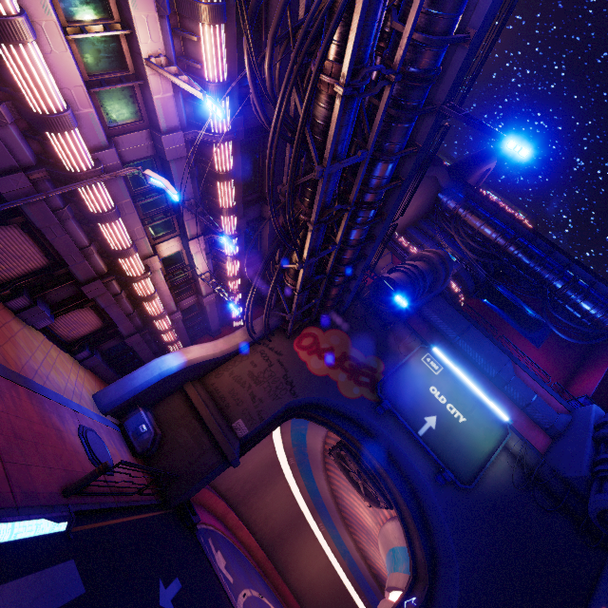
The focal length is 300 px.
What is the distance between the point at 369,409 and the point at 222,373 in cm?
978

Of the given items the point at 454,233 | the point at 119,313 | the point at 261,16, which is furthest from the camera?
the point at 454,233

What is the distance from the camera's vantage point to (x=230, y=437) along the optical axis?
17.5 meters

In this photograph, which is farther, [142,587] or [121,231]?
[121,231]

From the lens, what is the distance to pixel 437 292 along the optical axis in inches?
1028

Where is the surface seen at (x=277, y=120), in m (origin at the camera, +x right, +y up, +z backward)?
(-0.71, 5.02, -8.30)

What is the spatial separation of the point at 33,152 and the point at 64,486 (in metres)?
9.20

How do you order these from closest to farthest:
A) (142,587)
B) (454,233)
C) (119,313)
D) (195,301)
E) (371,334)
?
(142,587), (119,313), (195,301), (371,334), (454,233)

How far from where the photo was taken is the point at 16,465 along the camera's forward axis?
21.5 ft

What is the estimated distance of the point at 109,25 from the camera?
7.85 meters

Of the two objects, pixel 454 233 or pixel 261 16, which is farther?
pixel 454 233

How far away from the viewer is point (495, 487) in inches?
723

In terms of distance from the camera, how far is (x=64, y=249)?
10.9 m

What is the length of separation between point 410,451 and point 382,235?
1327 cm

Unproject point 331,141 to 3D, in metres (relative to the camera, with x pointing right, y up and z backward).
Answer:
(0.84, 5.07, -9.47)

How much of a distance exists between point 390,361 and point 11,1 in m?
22.3

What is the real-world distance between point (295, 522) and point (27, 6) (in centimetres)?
4896

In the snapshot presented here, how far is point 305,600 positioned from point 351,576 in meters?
7.45

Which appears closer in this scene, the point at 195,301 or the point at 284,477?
the point at 195,301

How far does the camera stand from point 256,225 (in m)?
18.1

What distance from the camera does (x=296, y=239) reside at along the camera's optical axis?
46.6 ft

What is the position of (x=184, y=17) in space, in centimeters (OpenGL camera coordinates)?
(-334, 802, -851)

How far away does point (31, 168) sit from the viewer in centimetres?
870
